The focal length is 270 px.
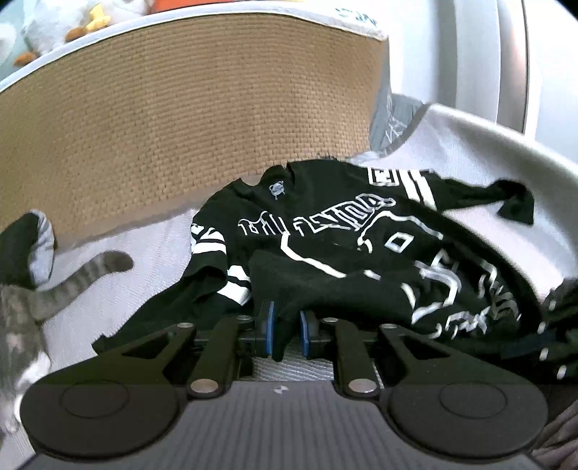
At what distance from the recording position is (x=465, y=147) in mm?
517

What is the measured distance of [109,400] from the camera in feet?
0.151

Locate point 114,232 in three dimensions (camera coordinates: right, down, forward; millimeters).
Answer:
(-339, -24, 455)

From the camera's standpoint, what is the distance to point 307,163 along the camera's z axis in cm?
56.2

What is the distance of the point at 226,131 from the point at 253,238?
26.9 cm

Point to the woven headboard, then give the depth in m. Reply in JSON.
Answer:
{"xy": [181, 127], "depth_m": 0.466}

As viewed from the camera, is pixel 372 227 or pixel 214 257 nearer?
pixel 214 257

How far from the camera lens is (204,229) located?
38.7 centimetres

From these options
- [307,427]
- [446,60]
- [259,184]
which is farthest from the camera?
[446,60]

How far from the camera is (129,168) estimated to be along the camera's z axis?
448mm

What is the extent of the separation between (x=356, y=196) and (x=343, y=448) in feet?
1.586

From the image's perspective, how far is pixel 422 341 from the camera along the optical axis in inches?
3.22

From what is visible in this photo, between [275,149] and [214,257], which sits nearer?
[214,257]

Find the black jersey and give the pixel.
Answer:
(361, 253)

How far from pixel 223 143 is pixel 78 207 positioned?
1.084 ft

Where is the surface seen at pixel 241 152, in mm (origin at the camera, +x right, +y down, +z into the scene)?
(-96, -192, 535)

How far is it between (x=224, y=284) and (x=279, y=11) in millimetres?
561

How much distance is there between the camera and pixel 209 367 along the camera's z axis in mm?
70

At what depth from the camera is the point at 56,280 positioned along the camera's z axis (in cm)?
34.8
